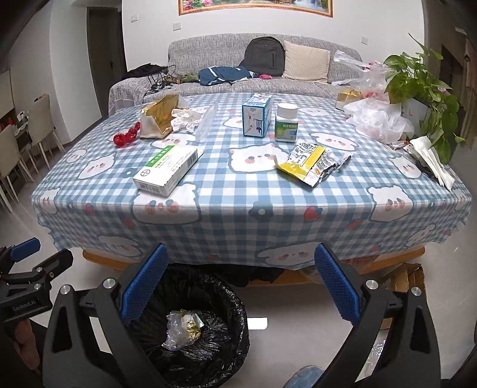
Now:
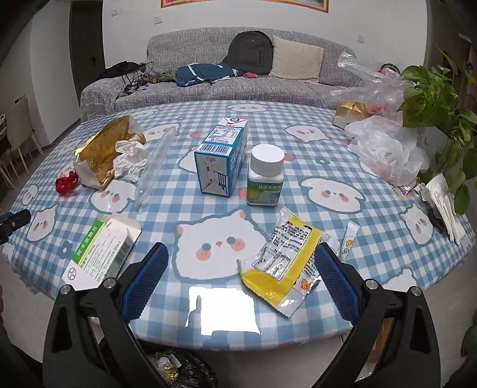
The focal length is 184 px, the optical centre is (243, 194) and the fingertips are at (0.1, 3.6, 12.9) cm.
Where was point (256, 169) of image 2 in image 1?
[281, 114]
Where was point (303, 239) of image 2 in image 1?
[314, 149]
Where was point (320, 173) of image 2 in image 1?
[324, 131]
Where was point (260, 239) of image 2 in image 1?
[286, 155]
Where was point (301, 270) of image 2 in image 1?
[314, 162]
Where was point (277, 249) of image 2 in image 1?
[298, 154]
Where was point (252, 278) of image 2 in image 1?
[284, 166]
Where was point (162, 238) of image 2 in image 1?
[219, 155]
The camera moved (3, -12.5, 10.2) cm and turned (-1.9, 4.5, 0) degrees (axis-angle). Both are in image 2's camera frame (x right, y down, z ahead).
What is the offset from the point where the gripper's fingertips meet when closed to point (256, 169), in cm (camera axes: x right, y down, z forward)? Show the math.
Same point in image 1: (281, 114)
Lens distortion: too large to triangulate
Estimated depth ≈ 19.7 cm
Right of the camera = (x − centre x) × depth ÷ focal length = (256 − 243) × 19.7 ÷ 184 = 1.4 cm
Down from the camera = (y − centre y) × depth ÷ focal length = (169 − 194) × 19.7 ÷ 184 = -2.7 cm
From the fingertips = (right, down, depth) − fingertips = (1.4, -2.7, 19.7) − (0.1, 3.6, 12.9) = (1.3, -6.3, 6.8) cm
Between the fingers? no
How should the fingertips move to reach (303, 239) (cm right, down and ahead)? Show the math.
Same point in image 1: (314, 149)
Lens distortion: too large to triangulate
Estimated depth ≈ 17.2 cm
Right of the camera ≈ 6.0 cm
Down from the camera ≈ 4.5 cm
From the fingertips = (right, down, depth) − fingertips = (6.0, 4.5, 17.2) − (0.1, 3.6, 12.9) = (5.9, 0.9, 4.3) cm
Between the fingers? no
